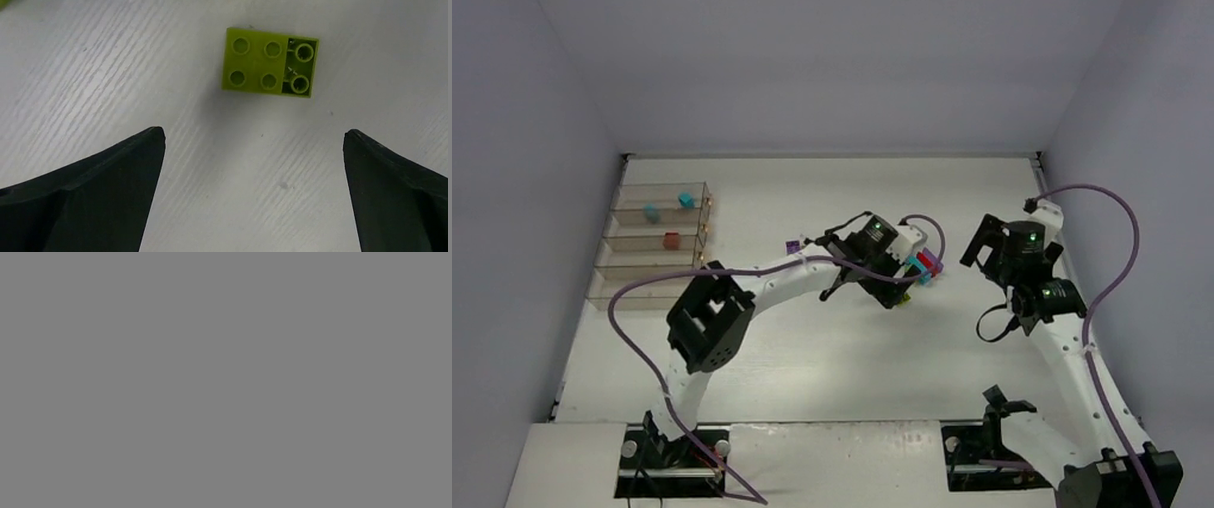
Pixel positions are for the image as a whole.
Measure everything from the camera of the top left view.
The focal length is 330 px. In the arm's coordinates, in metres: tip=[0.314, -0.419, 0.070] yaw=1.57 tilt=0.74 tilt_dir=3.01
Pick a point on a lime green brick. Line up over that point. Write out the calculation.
Lime green brick: at (268, 63)
Where the gripper would land: (244, 117)
Error right in the picture: about 0.010 m
Error up in the picture: about 0.033 m
Picture right, in the arm's axes = (cos(yaw), sin(yaw)) = (cos(1.57), sin(1.57)) = (0.001, 1.000)
Picture up, in the arm's axes = (-sin(yaw), cos(yaw)) = (-1.000, 0.001)
Move = error right * picture right + error up * picture up = 0.010 * (0.001, 1.000) + 0.033 * (-1.000, 0.001) = (-0.033, 0.010) m
Goal = tip + move = (0.314, -0.419) + (-0.033, 0.010) = (0.281, -0.409) m
Length of the move = sqrt((-0.033)^2 + 0.010^2) = 0.034 m
Already lined up (within 0.02 m)? 0.034 >= 0.02, so no
